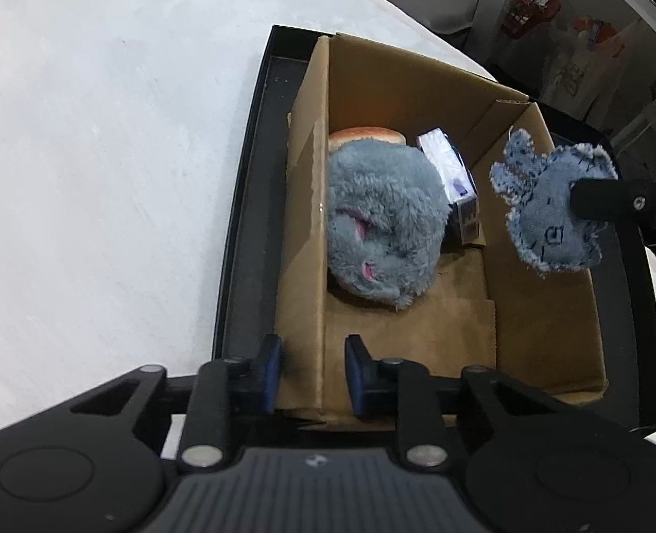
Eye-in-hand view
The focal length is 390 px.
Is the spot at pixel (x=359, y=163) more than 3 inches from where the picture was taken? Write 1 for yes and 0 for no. 1
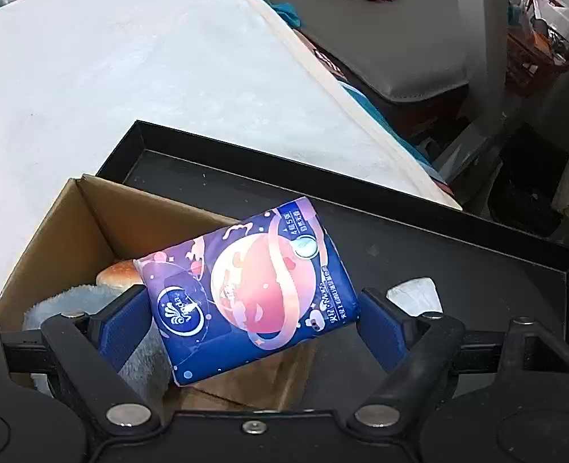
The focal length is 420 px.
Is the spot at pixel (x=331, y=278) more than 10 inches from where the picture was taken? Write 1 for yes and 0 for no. 0
